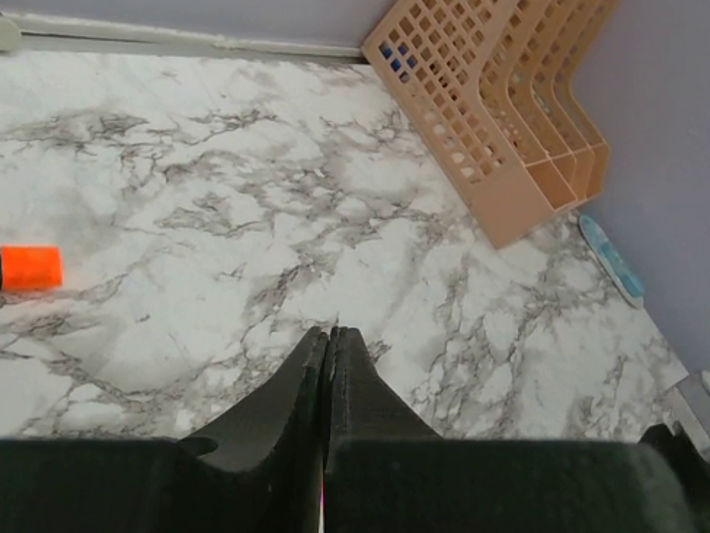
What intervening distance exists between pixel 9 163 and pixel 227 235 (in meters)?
0.156

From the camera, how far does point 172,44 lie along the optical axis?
0.532m

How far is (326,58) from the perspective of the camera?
0.688m

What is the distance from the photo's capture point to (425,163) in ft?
2.292

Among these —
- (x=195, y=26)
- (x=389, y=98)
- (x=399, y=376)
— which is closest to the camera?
(x=399, y=376)

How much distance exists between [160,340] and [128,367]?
0.029 metres

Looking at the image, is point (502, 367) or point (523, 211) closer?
point (502, 367)

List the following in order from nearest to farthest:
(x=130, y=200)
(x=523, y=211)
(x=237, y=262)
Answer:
(x=130, y=200), (x=237, y=262), (x=523, y=211)

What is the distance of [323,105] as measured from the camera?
0.628 m

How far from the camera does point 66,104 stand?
425 mm

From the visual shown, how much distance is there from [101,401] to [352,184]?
336mm

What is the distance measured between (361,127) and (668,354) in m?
0.585

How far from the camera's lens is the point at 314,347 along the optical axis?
12.9 centimetres

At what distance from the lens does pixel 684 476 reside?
1.023 feet

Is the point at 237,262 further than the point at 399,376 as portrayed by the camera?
No

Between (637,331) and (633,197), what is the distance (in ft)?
0.711

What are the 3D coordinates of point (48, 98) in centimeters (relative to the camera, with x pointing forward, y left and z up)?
(41.7, 22.5, 12.3)

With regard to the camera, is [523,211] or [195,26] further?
[523,211]

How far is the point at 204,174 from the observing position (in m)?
0.472

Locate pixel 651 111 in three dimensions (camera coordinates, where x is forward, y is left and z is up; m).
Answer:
(0.851, -0.446, 0.233)

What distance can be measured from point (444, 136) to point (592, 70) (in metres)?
0.350

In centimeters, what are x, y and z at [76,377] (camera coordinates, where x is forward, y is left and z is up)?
(33.2, 16.3, -6.5)

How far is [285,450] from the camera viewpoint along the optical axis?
0.072 metres
